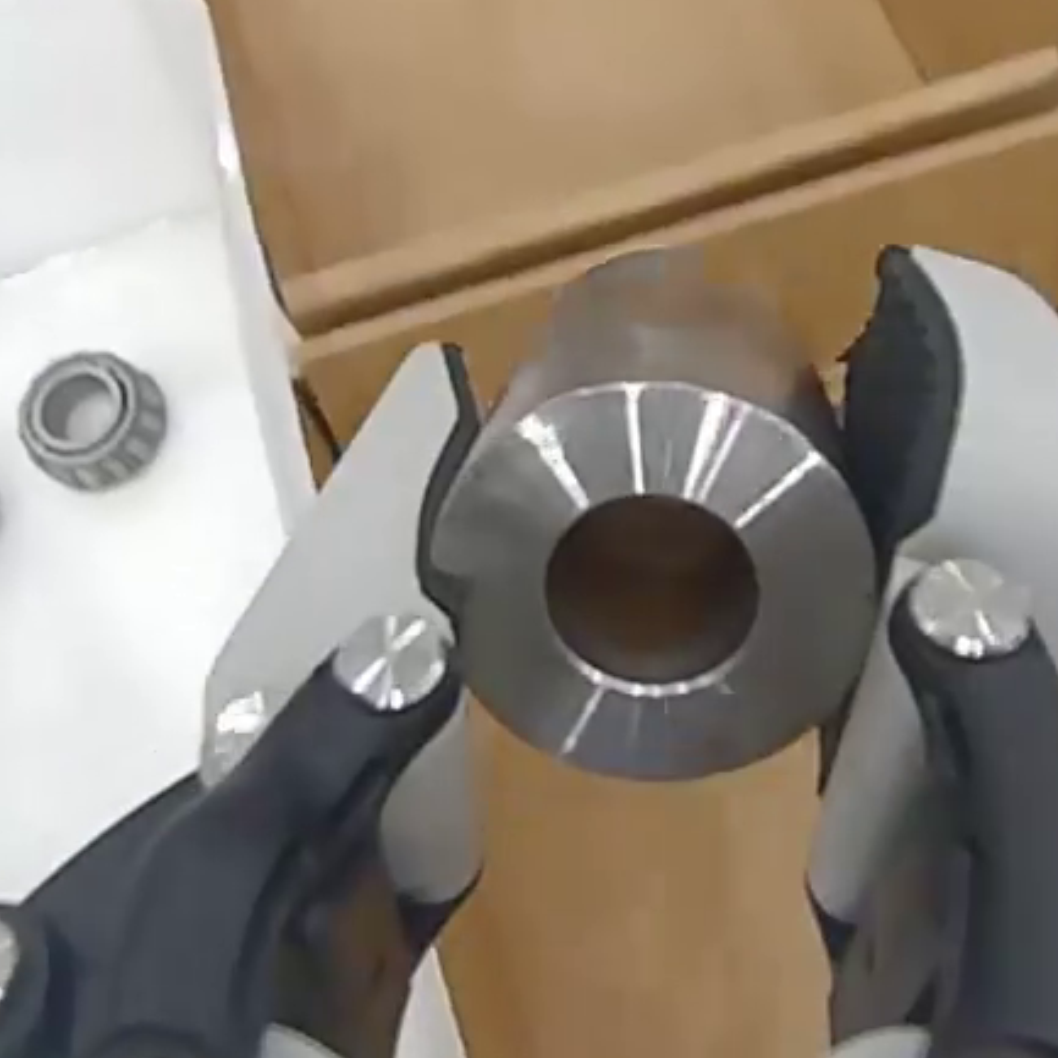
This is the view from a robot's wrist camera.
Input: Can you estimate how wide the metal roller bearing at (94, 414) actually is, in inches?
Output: Maybe 1.5 in.
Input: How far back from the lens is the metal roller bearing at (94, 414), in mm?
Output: It's 328 mm away.
